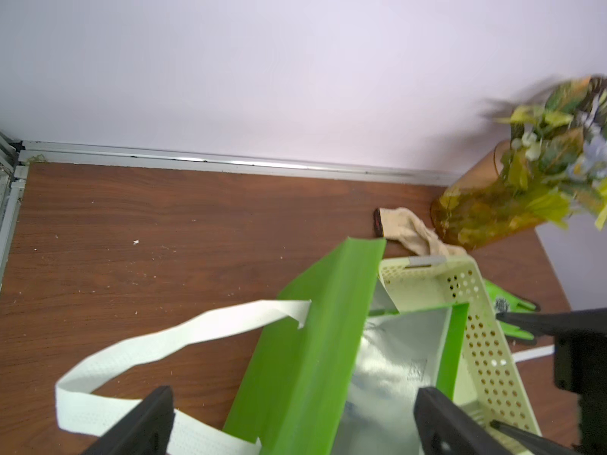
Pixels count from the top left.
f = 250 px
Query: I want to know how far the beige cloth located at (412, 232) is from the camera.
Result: 55.8 cm
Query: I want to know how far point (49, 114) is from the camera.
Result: 39.0 cm
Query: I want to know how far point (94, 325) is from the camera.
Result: 33.7 cm
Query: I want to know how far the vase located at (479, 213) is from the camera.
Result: 53.2 cm
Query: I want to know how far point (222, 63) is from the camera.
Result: 37.8 cm
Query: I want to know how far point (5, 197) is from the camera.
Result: 37.2 cm
